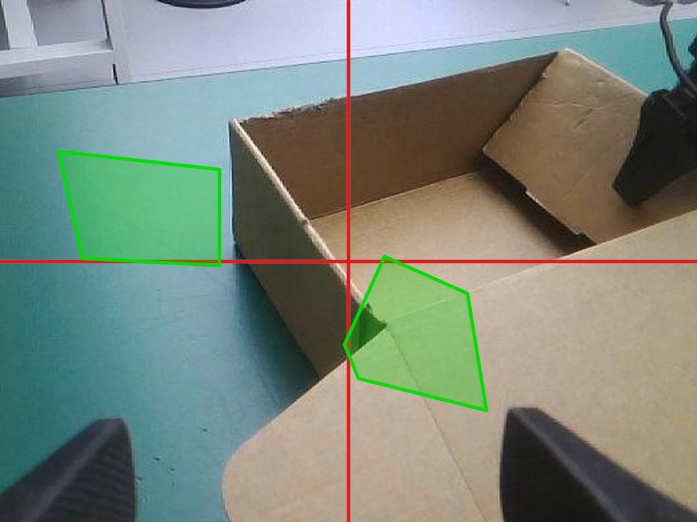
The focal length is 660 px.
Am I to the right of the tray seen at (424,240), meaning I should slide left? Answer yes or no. no
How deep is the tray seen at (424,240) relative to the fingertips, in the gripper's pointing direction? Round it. 38 cm
